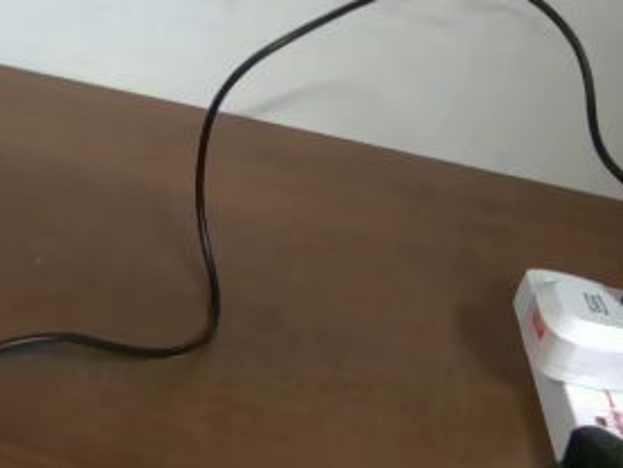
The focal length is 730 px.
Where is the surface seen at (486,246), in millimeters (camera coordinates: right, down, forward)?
(120, 8, 533)

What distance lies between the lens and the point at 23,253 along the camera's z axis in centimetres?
39.8

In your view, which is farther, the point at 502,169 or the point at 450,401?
the point at 502,169

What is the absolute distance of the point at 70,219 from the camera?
0.438 metres

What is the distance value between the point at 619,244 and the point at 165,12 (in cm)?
40.0

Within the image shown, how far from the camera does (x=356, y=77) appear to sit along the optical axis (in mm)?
615

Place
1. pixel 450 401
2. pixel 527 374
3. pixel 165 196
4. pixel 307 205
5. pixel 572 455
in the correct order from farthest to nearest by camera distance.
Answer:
1. pixel 307 205
2. pixel 165 196
3. pixel 527 374
4. pixel 450 401
5. pixel 572 455

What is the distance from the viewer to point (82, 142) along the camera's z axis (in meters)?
0.526

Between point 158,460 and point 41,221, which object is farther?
point 41,221

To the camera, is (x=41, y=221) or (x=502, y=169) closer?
(x=41, y=221)

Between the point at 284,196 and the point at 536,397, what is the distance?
21.4 cm

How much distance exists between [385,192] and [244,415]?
274mm

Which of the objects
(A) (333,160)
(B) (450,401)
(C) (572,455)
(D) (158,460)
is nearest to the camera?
(C) (572,455)

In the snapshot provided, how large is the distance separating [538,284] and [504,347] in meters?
0.043

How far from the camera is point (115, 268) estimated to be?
0.407m

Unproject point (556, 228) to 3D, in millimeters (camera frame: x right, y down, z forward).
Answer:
(183, -6, 585)

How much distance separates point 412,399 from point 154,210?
0.664 ft

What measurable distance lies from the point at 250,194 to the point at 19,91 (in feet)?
0.745

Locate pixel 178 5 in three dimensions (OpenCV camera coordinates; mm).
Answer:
(-110, -189, 585)

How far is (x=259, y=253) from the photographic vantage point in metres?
0.457

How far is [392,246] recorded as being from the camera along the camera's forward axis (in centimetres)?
50.2

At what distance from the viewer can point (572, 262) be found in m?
0.543

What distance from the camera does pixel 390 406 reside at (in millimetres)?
368
